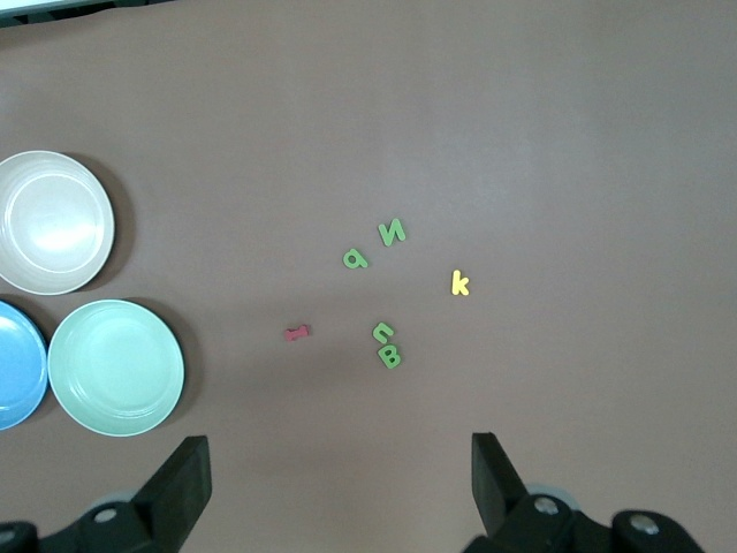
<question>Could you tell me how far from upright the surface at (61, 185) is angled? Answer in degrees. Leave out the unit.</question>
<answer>89</answer>
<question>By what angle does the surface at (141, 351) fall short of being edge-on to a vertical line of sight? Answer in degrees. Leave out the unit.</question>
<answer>89</answer>
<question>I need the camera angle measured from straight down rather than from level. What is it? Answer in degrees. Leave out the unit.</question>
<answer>7</answer>
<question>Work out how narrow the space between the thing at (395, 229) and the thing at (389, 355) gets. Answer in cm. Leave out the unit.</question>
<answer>14</answer>
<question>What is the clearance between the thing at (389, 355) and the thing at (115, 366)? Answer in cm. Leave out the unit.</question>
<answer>28</answer>
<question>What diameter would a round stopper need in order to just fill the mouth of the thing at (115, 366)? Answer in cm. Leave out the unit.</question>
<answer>18</answer>
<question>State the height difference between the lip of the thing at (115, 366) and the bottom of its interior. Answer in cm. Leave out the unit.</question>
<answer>2</answer>
